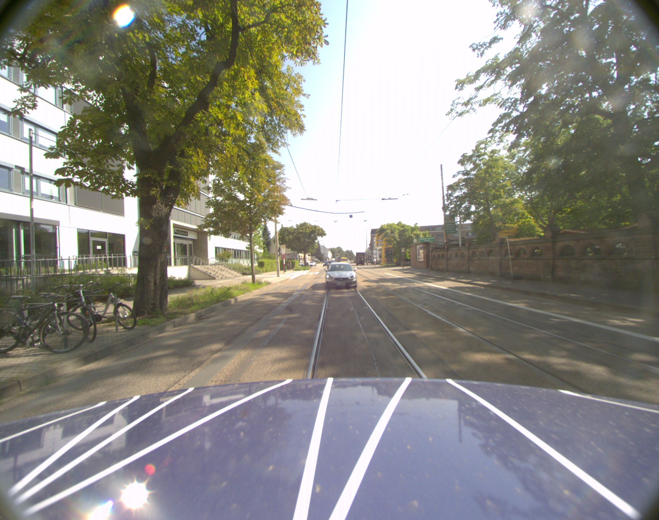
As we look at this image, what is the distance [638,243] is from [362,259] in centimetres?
5844

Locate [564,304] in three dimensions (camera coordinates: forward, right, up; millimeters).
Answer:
(8123, 8191, -1475)

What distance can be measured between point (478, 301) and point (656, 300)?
4.84 m

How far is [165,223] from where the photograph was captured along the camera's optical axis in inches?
273

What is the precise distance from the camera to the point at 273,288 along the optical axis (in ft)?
52.6

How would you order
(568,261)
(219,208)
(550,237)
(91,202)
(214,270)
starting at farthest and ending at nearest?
(214,270) > (91,202) > (219,208) > (550,237) > (568,261)

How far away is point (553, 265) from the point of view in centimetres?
1124

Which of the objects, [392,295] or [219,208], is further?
[219,208]

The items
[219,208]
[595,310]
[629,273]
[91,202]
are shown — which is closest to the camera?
[595,310]

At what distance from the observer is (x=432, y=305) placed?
809 centimetres

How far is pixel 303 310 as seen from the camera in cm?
803

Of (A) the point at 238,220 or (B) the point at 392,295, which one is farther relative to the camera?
(A) the point at 238,220

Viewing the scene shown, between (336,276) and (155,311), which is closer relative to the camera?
(155,311)

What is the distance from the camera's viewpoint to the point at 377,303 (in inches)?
339

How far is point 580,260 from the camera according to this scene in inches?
393

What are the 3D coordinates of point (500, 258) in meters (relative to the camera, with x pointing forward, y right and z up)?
(14.72, 10.78, 0.28)

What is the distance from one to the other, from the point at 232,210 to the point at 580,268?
1707 cm

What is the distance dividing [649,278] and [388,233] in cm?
4193

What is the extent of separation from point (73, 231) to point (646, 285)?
95.1ft

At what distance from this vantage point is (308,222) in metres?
47.3

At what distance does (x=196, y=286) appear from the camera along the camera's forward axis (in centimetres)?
1604

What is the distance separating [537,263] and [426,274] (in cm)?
1004

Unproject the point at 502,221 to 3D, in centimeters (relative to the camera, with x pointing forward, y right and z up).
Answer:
(2023, 1497, 362)
